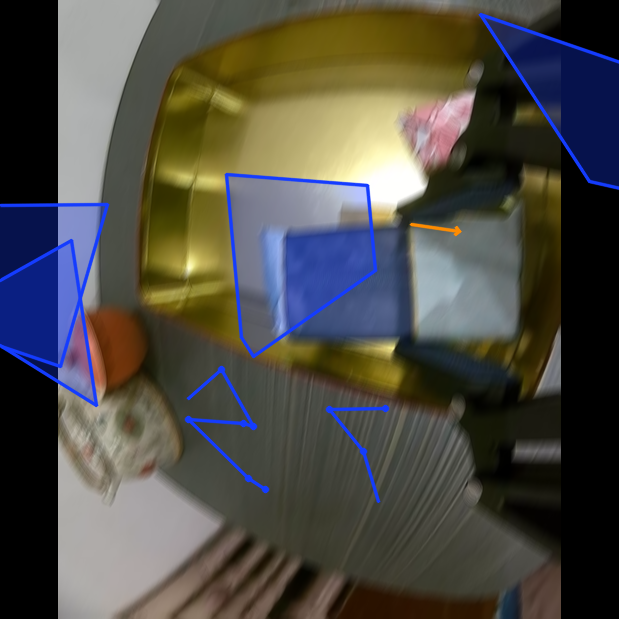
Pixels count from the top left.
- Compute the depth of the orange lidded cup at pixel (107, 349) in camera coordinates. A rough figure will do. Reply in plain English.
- The orange lidded cup at pixel (107, 349) sits about 0.22 m away.
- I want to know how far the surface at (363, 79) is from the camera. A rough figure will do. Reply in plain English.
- I'd say 0.13 m.
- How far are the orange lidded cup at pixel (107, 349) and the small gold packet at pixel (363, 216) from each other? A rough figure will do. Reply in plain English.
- They're about 0.24 m apart.
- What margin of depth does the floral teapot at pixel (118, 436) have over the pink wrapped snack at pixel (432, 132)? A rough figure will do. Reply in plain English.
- Something like 0.12 m.
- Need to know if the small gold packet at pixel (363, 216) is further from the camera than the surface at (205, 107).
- Nope.
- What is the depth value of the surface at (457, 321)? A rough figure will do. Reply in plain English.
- Depth: 0.11 m.
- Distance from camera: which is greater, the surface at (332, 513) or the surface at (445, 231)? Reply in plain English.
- That's the surface at (332, 513).
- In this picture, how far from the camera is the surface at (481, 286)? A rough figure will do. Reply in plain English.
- The surface at (481, 286) sits about 0.10 m away.
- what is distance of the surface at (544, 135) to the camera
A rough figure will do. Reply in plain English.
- Roughly 0.04 m.
